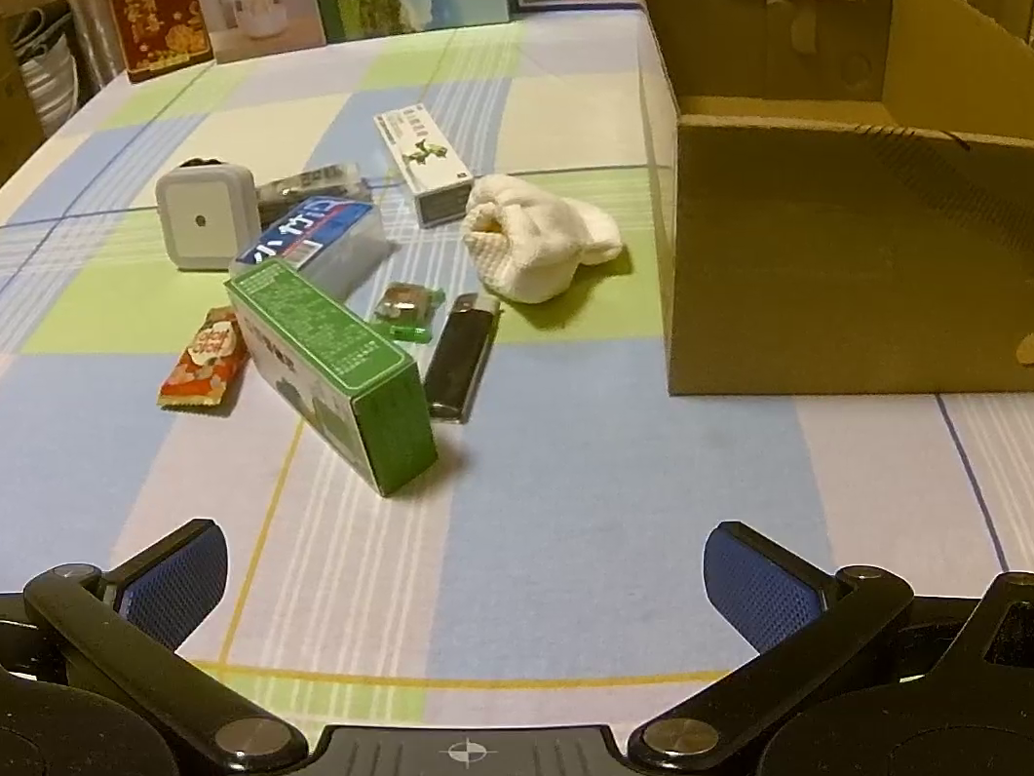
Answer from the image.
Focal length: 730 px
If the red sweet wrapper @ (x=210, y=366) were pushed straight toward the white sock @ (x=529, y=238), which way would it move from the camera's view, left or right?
right
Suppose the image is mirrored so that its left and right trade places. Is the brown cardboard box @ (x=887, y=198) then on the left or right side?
left
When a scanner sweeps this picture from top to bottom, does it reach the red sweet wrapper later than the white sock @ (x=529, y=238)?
yes
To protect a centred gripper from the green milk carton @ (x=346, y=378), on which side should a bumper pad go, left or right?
left
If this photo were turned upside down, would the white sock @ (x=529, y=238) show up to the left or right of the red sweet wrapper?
left
